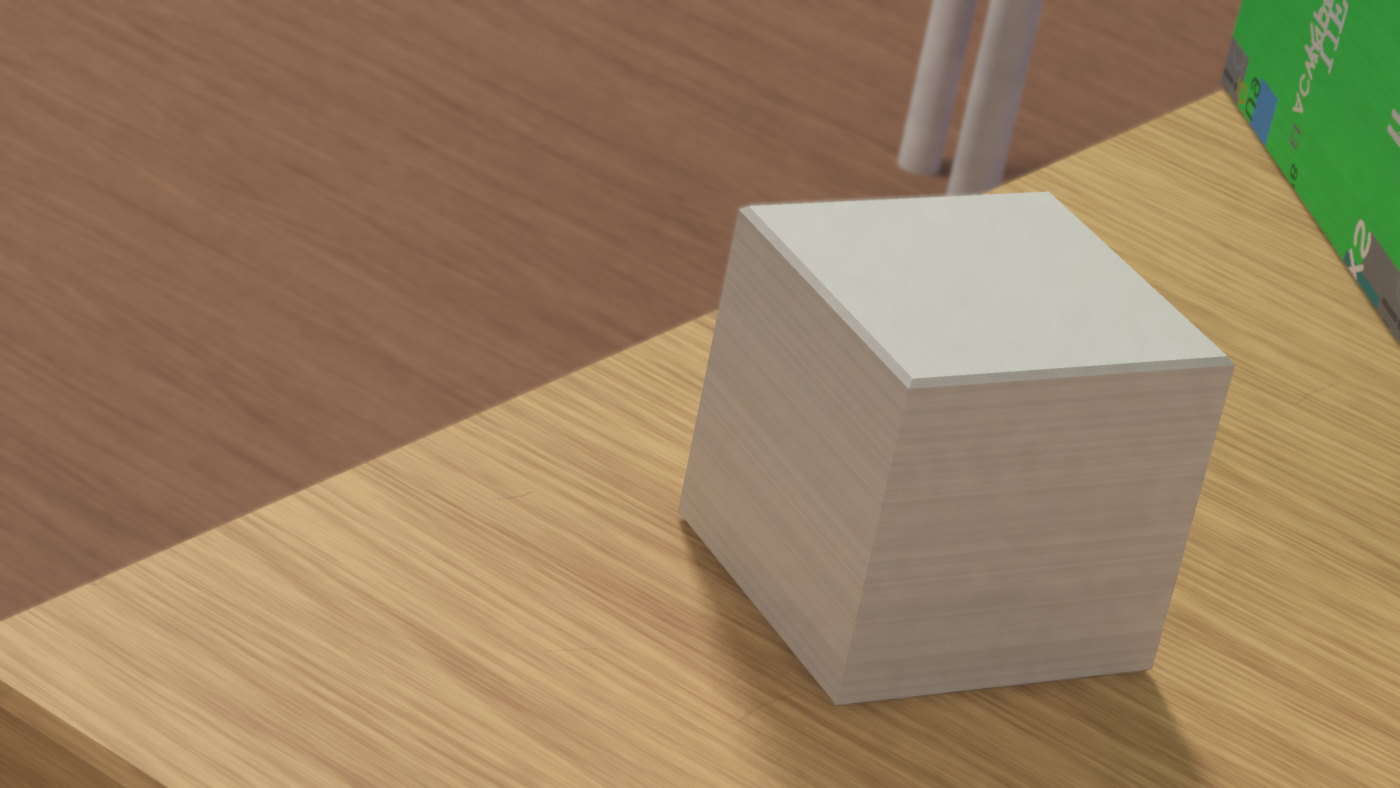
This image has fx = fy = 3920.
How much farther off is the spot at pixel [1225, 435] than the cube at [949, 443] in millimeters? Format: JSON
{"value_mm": 109}
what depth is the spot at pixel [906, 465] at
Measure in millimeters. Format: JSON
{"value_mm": 519}
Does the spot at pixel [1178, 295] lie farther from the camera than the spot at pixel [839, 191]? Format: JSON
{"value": false}
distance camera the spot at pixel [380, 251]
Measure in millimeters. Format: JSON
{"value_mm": 2355}
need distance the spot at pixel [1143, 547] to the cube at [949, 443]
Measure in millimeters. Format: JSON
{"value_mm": 41}
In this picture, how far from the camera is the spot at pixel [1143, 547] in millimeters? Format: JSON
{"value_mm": 546}
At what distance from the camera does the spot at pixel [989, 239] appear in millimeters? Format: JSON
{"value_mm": 555}
